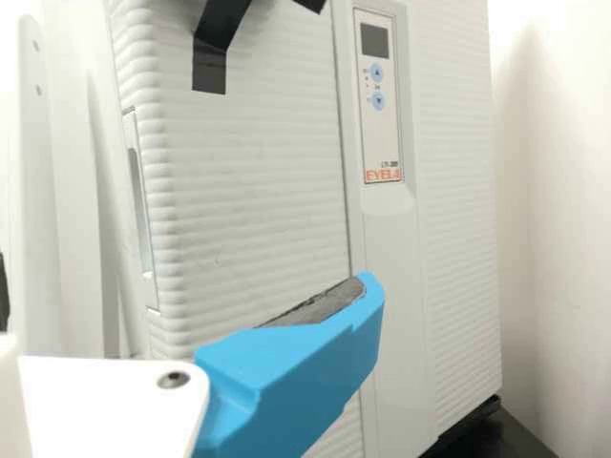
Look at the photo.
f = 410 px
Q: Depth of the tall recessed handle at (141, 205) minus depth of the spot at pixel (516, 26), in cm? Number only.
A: -20.0
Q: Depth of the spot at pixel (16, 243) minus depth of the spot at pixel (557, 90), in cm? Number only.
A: -16.8
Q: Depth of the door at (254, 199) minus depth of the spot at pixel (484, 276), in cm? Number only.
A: -14.9
